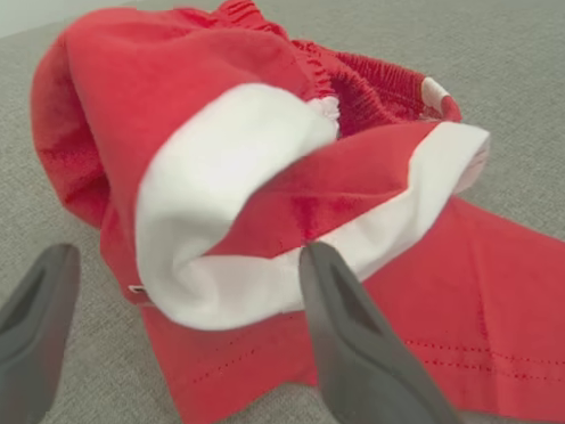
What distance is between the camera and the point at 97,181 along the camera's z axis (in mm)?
144

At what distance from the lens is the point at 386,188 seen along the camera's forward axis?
14.3 centimetres

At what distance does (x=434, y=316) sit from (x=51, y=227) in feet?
0.451

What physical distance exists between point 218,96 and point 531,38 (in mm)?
325

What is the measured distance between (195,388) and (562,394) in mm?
102

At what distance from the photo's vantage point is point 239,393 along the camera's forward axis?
0.152 meters

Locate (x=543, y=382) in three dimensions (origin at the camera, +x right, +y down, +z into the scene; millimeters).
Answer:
(73, 48, 162)

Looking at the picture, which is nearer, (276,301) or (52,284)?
(52,284)

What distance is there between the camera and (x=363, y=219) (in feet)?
0.454

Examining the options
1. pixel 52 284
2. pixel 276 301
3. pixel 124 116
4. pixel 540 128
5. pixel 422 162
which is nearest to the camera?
pixel 52 284

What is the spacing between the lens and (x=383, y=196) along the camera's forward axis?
14.1cm

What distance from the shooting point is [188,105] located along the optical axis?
0.368 feet

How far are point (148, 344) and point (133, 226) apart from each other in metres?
0.067

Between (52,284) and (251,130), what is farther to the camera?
(251,130)

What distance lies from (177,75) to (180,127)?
1.2 centimetres

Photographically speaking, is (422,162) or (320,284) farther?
(422,162)

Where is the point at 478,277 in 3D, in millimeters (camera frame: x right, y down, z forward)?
(58, 20, 173)

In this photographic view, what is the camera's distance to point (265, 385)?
0.506ft

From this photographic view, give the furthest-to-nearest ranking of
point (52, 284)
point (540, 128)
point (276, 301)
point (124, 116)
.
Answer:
point (540, 128)
point (276, 301)
point (124, 116)
point (52, 284)

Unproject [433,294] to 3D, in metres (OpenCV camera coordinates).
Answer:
(0.044, 0.025, 0.169)

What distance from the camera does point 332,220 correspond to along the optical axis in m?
0.139

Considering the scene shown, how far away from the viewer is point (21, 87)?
0.276 metres

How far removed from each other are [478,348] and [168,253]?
0.100 meters
